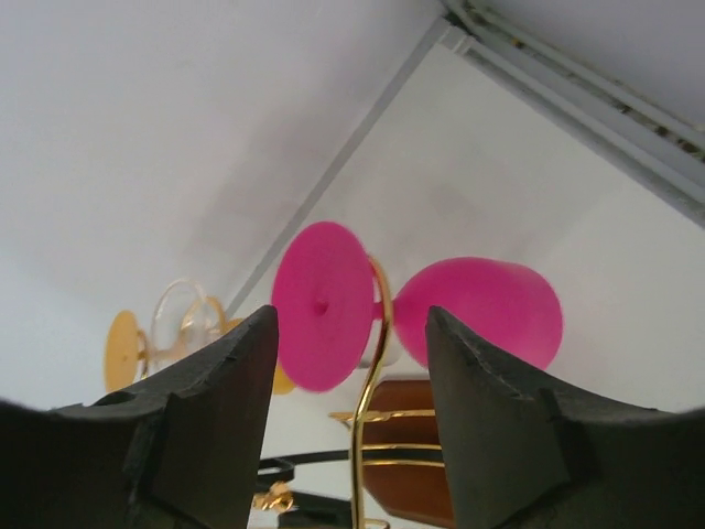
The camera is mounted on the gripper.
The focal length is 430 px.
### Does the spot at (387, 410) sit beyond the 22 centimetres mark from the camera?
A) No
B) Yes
B)

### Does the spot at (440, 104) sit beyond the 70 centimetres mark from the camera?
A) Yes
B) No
B)

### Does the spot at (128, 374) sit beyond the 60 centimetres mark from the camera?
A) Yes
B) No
B)

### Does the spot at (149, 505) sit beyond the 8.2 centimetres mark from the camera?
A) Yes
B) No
B)

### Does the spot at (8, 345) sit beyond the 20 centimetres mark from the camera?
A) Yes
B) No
A)

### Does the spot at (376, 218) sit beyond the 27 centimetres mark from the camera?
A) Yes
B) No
A)

